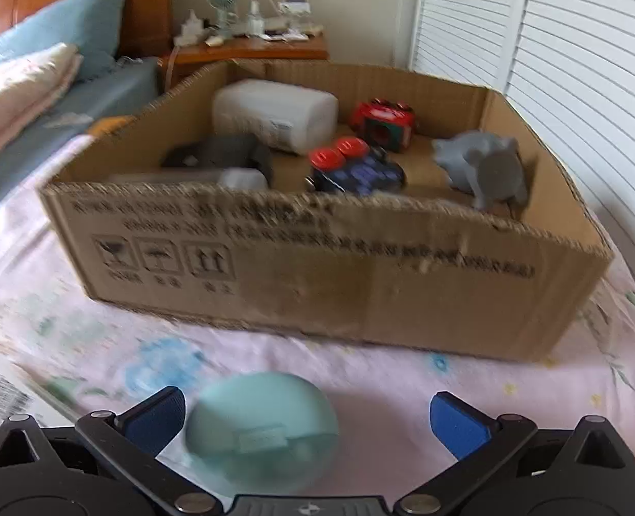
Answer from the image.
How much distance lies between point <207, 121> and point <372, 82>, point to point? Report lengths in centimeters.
15.0

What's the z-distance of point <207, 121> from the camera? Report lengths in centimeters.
30.7

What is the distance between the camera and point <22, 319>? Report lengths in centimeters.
17.9

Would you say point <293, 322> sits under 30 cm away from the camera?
Yep.

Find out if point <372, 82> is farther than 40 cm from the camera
Nope.

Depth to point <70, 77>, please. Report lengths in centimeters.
80.3

